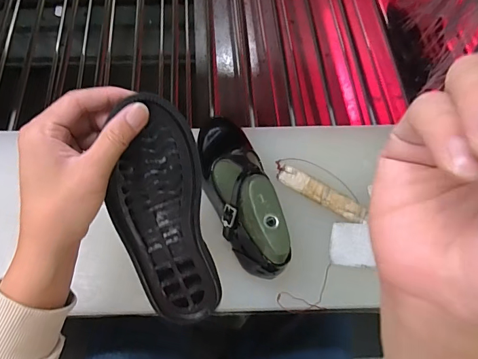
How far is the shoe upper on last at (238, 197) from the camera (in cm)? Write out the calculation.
Opposite edges: (210, 118), (277, 276)
True span ≈ 20.1 cm
Span in pixels = sqrt((277 - 210)^2 + (276 - 118)^2) = 172 px
Focal length ≈ 380 px
Distance = focal length * true span / span in pixels = 380 * 20.1 / 172 = 44.4 cm
